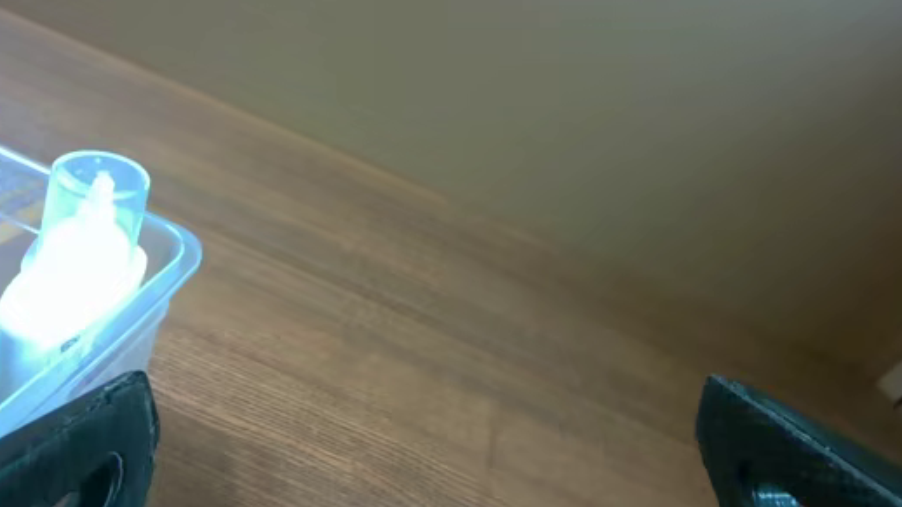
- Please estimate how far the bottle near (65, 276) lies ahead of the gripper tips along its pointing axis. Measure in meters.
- 0.089 meters
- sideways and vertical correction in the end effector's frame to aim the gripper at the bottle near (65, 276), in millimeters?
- left 128 millimeters, down 33 millimeters
